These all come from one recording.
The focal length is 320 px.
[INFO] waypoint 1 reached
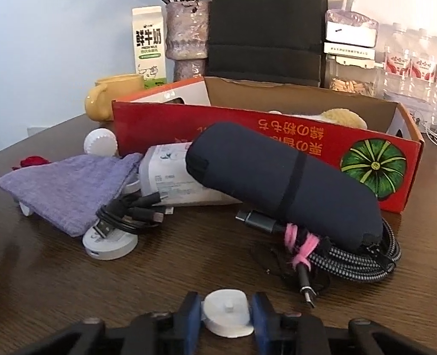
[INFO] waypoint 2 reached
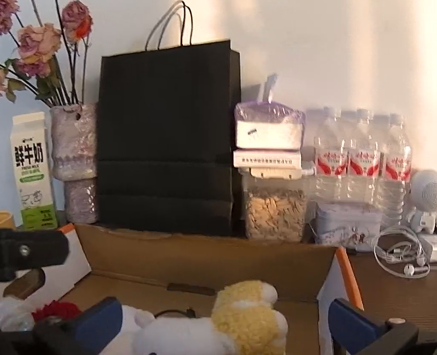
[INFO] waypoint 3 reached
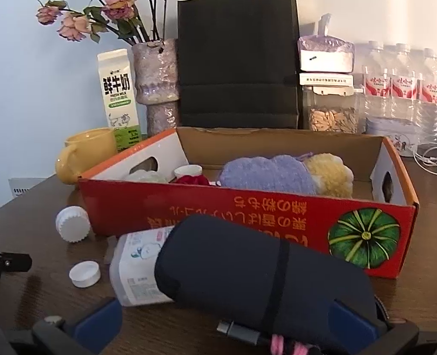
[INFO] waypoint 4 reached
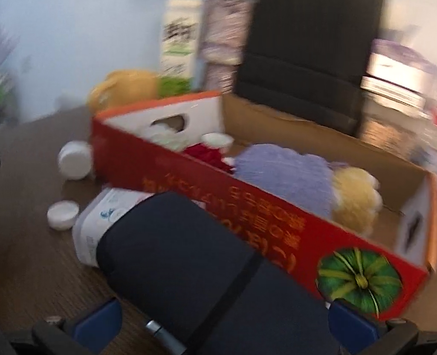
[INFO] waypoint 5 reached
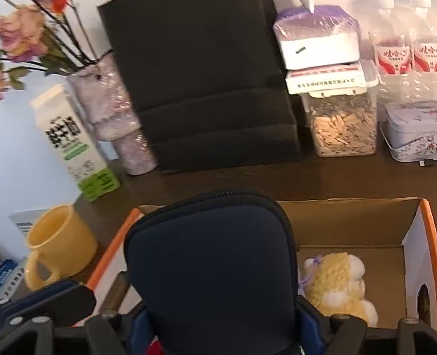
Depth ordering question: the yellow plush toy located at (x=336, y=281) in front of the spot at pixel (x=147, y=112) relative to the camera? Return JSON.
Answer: {"result": true}
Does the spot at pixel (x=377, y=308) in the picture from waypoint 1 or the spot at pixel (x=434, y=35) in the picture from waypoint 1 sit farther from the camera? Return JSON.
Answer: {"result": "spot at pixel (x=434, y=35) in the picture from waypoint 1"}
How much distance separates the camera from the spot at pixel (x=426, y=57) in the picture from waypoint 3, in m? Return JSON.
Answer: {"result_m": 0.547}
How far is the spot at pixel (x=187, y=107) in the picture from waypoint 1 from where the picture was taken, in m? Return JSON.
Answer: {"result_m": 0.309}
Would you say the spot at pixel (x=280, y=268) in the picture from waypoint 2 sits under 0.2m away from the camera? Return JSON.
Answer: {"result": false}
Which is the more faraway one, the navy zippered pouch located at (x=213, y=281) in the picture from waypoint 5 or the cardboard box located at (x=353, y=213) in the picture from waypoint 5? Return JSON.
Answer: {"result": "cardboard box"}
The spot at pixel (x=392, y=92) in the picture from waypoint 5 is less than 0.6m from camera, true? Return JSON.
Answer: {"result": true}
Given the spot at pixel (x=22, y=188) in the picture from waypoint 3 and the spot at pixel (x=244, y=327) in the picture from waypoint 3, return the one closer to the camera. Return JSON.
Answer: {"result": "spot at pixel (x=244, y=327) in the picture from waypoint 3"}
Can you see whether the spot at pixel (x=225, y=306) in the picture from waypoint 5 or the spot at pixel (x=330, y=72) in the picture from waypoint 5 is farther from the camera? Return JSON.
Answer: {"result": "spot at pixel (x=330, y=72) in the picture from waypoint 5"}
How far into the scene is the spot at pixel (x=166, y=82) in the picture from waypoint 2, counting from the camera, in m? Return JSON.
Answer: {"result_m": 0.515}
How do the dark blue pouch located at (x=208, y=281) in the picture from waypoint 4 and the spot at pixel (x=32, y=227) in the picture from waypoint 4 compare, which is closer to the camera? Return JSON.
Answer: {"result": "dark blue pouch located at (x=208, y=281) in the picture from waypoint 4"}
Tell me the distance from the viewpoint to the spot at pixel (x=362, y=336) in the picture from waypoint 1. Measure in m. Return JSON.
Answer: {"result_m": 0.072}
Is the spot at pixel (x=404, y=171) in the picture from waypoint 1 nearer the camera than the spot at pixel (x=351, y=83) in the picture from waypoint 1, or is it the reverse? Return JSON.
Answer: {"result": "spot at pixel (x=404, y=171) in the picture from waypoint 1"}
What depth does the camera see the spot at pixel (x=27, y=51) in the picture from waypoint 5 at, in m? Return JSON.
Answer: {"result_m": 0.397}
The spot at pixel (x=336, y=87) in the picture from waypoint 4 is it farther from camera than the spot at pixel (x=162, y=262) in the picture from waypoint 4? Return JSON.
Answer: {"result": true}
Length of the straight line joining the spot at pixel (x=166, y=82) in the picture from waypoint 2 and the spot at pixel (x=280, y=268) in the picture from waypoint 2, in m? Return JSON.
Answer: {"result_m": 0.356}
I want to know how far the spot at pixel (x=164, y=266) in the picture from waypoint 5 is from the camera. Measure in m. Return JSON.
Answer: {"result_m": 0.105}
